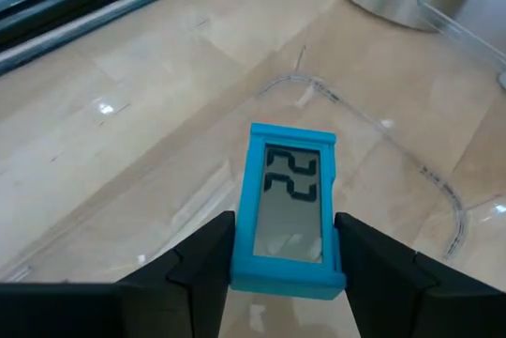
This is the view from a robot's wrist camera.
(1) How much length does the blue labelled rectangle near 291,208 have? (in centimetres)
Solution: 6.1 cm
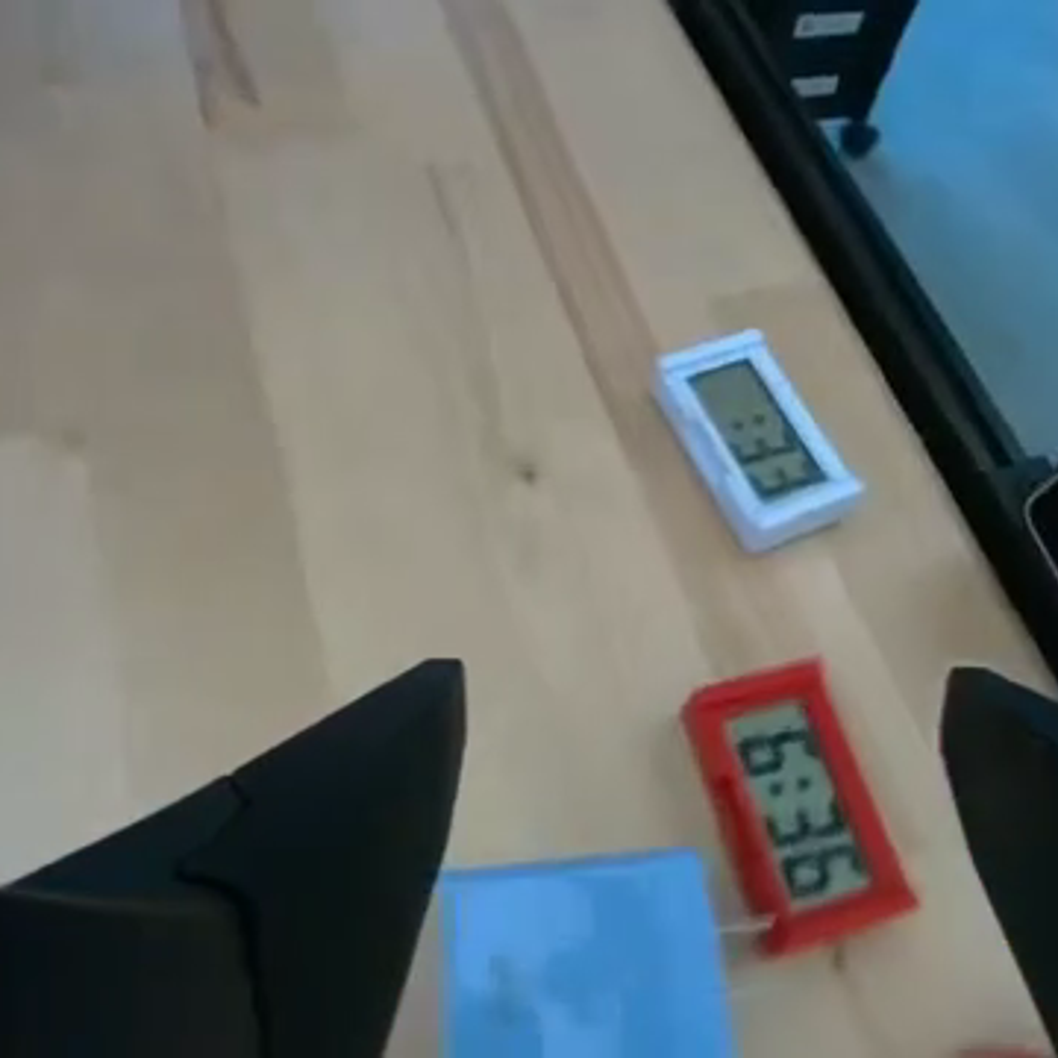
(2) How much length does the red labelled rectangle near 794,800 have? (in centimetres)
Solution: 6.1 cm
